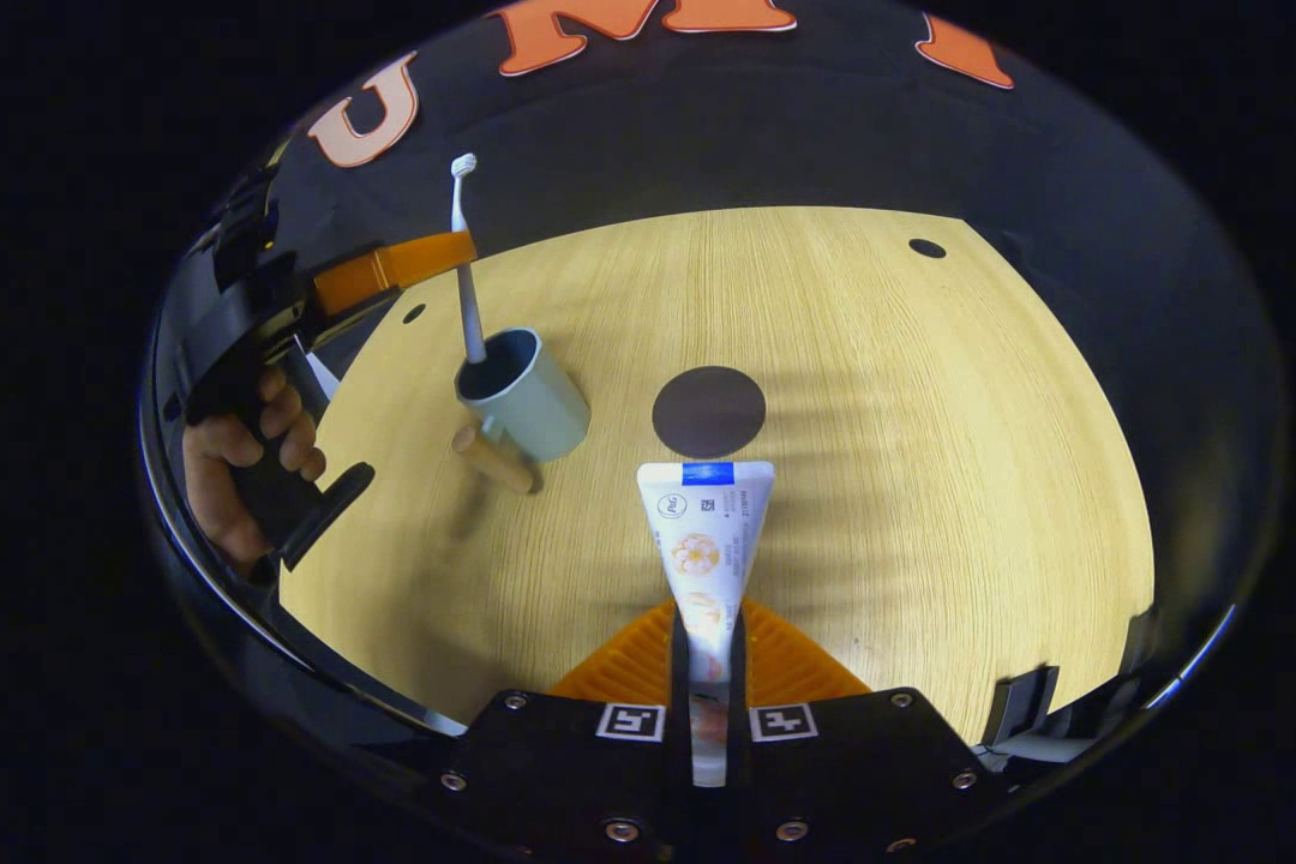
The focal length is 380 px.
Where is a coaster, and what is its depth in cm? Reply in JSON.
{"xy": [708, 411], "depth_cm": 28.3}
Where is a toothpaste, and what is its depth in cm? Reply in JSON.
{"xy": [706, 527], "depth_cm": 11.9}
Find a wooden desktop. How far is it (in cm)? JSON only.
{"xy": [892, 480], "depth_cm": 23.3}
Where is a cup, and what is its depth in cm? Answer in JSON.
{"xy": [526, 402], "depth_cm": 22.2}
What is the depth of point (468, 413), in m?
0.330
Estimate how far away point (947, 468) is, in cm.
23.0
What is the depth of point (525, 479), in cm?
24.7
